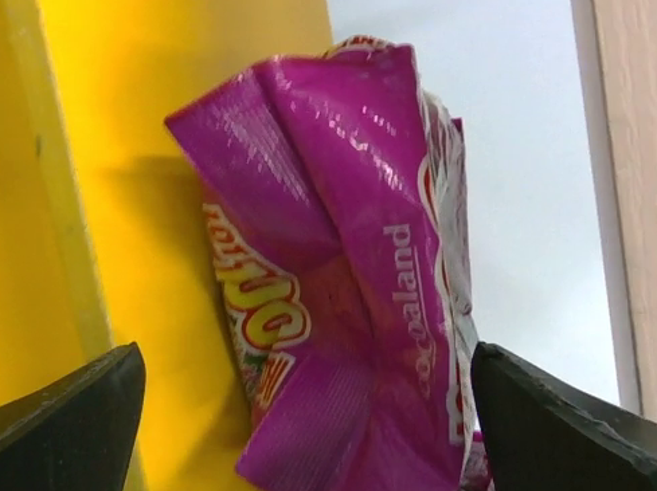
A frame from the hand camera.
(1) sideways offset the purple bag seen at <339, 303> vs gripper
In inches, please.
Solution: 0.3 inches right.
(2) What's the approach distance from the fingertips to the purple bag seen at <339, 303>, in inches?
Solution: 0.6 inches.
